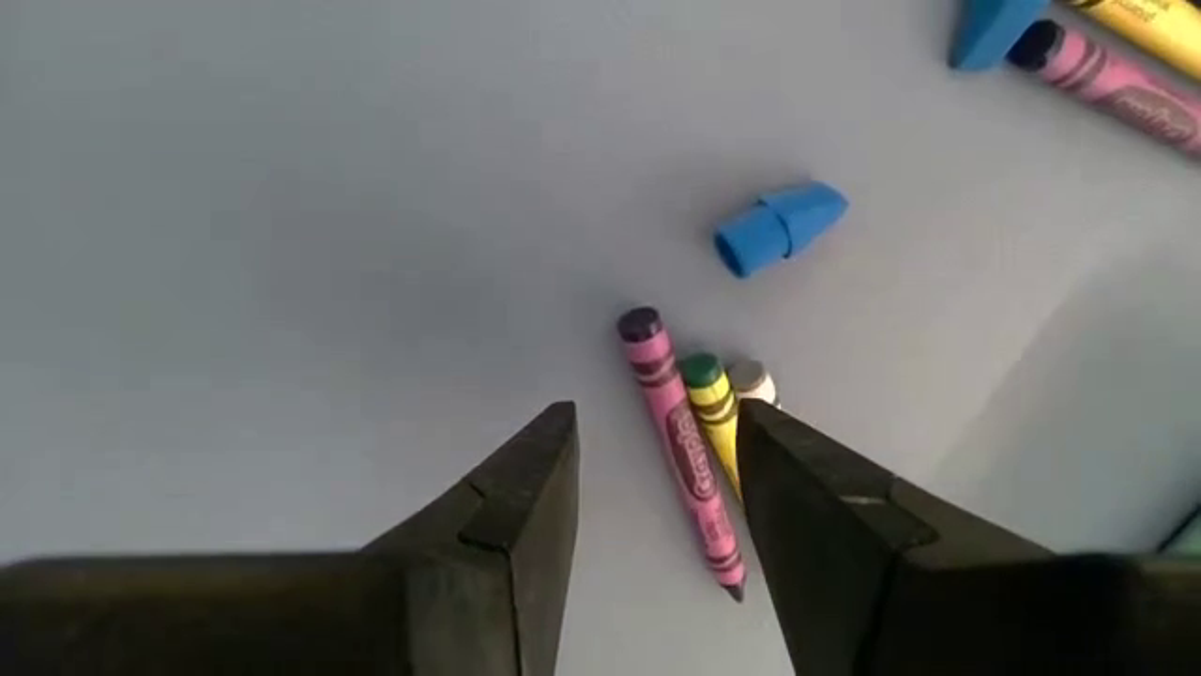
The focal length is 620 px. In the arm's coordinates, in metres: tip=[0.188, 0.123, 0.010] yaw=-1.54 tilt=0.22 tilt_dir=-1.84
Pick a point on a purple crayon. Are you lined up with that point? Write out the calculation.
Purple crayon: at (676, 444)
Spot straight below the gripper: (631, 388)
Error right in the picture: about 0.009 m
Error up in the picture: about -0.012 m
Picture right, in the arm's axes = (cos(yaw), sin(yaw)) = (cos(-1.54), sin(-1.54)) = (0.031, -1.000)
Picture up, in the arm's axes = (-sin(yaw), cos(yaw)) = (1.000, 0.031)
Move = error right * picture right + error up * picture up = 0.009 * (0.031, -1.000) + (-0.012) * (1.000, 0.031) = (-0.012, -0.009) m
New position = tip + move = (0.188, 0.123) + (-0.012, -0.009) = (0.176, 0.114) m
Length of the move = sqrt((-0.012)^2 + (-0.009)^2) = 0.015 m
Lined up (within 0.02 m)? 0.015 < 0.02, so yes
